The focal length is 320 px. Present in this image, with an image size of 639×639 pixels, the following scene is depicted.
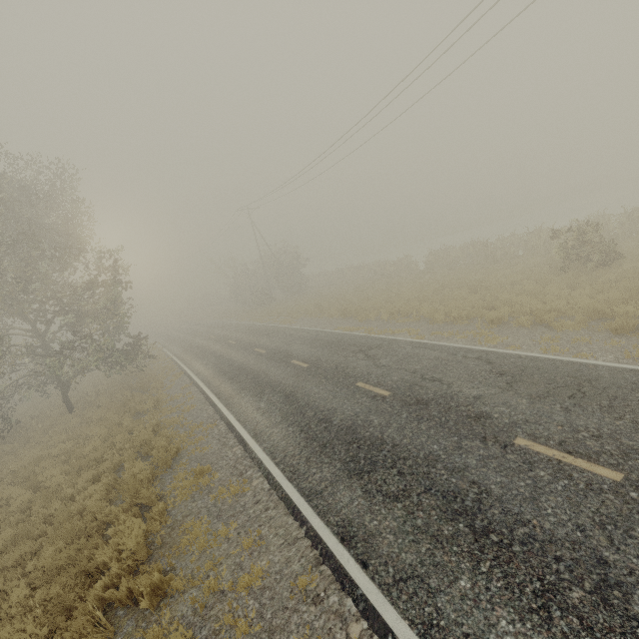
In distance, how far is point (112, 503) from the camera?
28.7 ft

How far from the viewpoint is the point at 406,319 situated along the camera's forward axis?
15914 mm

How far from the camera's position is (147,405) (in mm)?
14625

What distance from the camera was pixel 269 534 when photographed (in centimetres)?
595

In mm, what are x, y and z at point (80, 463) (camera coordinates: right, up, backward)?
(-8011, -4833, -10703)

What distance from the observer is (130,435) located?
12023 mm

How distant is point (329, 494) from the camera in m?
6.18

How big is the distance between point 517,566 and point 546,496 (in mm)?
1214

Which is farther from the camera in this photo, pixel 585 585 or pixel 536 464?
pixel 536 464

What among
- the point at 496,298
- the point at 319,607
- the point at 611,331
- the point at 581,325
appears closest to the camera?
the point at 319,607

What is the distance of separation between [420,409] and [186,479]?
6.44 metres

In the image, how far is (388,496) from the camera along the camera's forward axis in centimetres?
564

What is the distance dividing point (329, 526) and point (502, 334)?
28.9 feet

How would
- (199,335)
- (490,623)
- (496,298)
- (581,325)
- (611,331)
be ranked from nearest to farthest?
(490,623), (611,331), (581,325), (496,298), (199,335)

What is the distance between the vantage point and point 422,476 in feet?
19.0

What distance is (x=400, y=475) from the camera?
600 cm

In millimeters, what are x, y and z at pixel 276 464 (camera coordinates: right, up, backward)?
(-1043, -3490, -7676)

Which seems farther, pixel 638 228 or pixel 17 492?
pixel 638 228

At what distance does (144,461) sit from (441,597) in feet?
28.2

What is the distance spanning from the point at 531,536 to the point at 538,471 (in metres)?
1.21

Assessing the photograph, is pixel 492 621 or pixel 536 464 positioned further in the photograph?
pixel 536 464

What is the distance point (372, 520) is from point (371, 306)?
16.3 meters

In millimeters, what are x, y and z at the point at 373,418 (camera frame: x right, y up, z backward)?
(1369, -2500, -8039)
